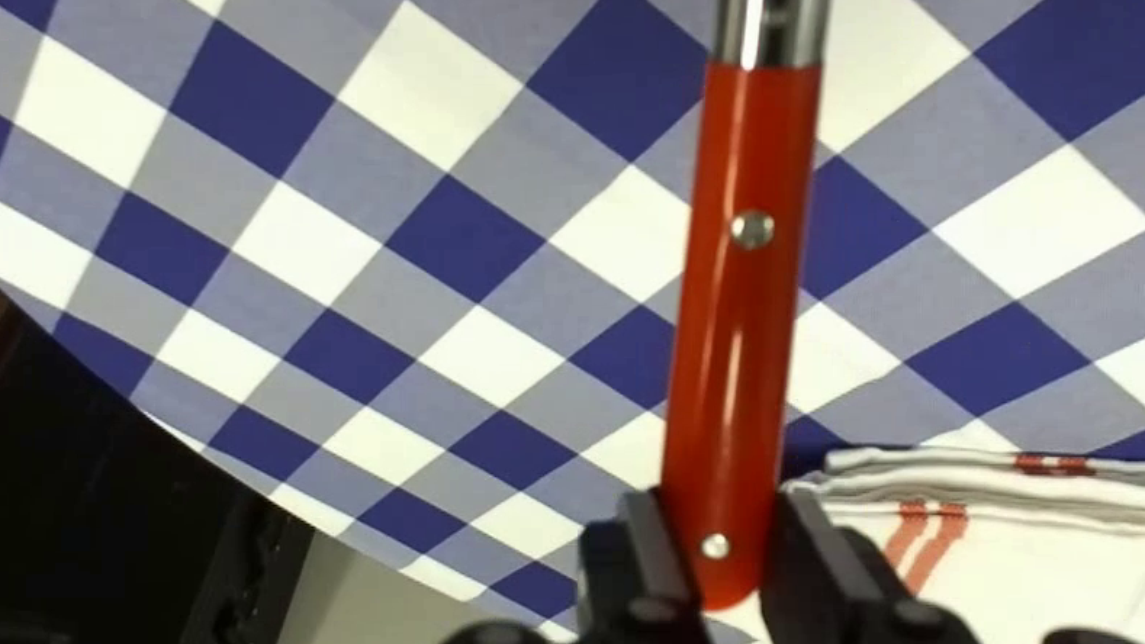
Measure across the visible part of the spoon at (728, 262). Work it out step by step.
Physical size ~ 1.6 cm
Endpoints: (685, 258), (800, 271)
Apparent size = sqrt((800 - 685)**2 + (271 - 258)**2) = 116 px
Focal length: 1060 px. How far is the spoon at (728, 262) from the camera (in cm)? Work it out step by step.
Depth = focal length * physical size / apparent size = 1060 * 1.6 / 116 = 14.6 cm
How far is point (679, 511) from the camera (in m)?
0.16
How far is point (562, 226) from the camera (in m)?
0.34
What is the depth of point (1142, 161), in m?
0.28
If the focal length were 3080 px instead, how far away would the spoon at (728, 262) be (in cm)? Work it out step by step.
Depth = focal length * physical size / apparent size = 3080 * 1.6 / 116 = 42.5 cm
